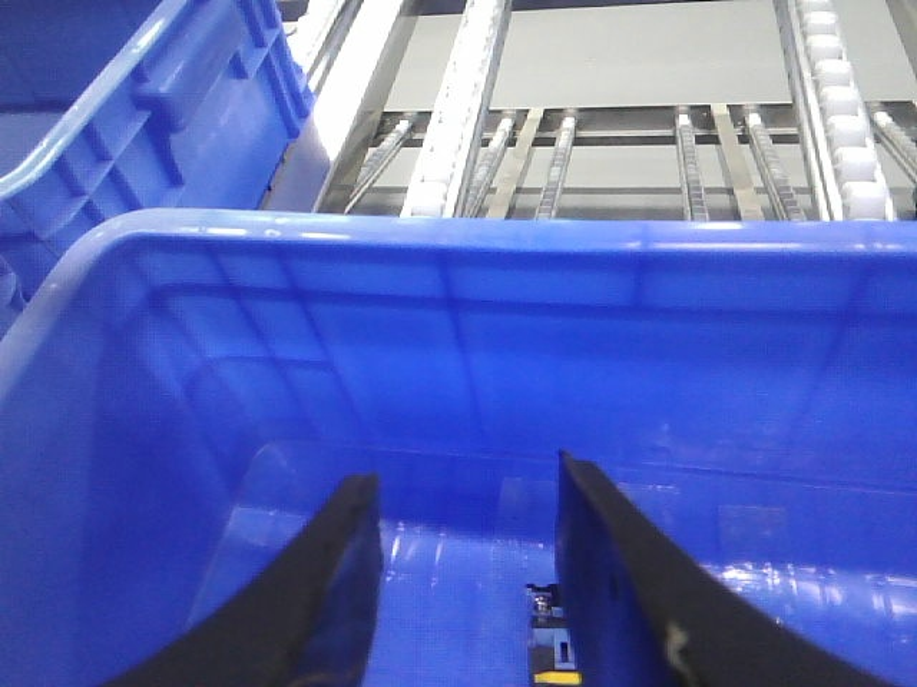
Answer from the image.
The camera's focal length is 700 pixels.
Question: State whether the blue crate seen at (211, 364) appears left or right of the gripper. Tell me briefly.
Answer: Looks like left.

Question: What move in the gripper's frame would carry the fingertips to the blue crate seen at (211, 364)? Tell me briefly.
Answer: Move 0.114 m left, 0.058 m down and 0.201 m forward.

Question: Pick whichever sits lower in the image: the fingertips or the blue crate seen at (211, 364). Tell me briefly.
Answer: The fingertips are lower in the image.

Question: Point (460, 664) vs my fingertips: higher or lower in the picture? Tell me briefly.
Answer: In the picture, point (460, 664) appears lower than the fingertips.

